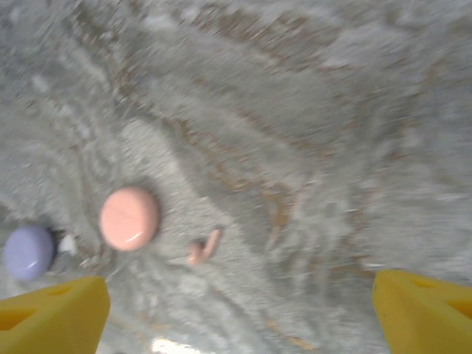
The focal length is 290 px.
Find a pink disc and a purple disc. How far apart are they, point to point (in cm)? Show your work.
Pink disc: at (130, 210), depth ≈ 22.0 cm
Purple disc: at (28, 254), depth ≈ 25.2 cm
Offset in the image plane ≈ 11.1 cm
Depth offset = 25.2 − 22.0 = 3.2 cm
Total distance = √(offset in the image plane² + depth offset²) = √(11.1² + 3.2²) = 11.6 cm
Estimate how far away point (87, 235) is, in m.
0.256
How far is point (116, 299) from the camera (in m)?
0.236
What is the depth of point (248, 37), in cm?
22.4
